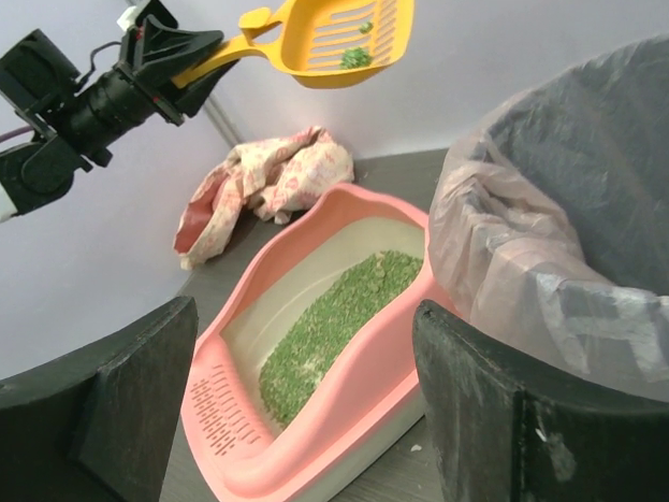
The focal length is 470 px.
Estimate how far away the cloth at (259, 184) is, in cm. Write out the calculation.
Actual span ≈ 35.1 cm
Endpoints: (180, 223), (340, 146)
Span in pixels = √((340 - 180)² + (223 - 146)²) = 178 px
Distance from the camera = focal length × actual span / span in pixels = 470 × 35.1 / 178 = 92.7 cm
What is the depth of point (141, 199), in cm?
95.9
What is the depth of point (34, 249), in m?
0.81
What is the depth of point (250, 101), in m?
1.01
